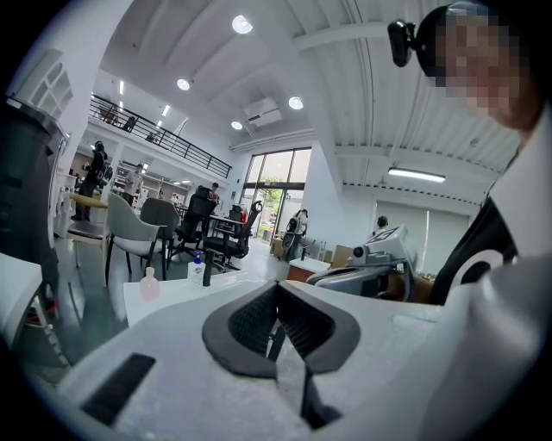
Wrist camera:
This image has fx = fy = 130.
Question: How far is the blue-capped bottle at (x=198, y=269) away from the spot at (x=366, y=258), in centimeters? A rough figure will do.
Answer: 59cm or so.

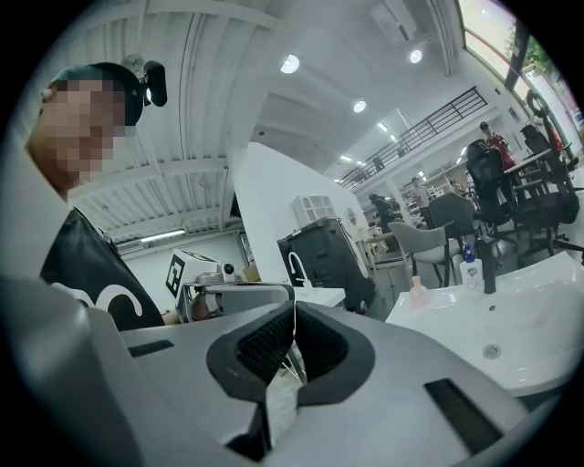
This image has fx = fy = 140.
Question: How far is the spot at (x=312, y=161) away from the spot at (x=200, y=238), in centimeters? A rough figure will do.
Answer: 646cm or so.

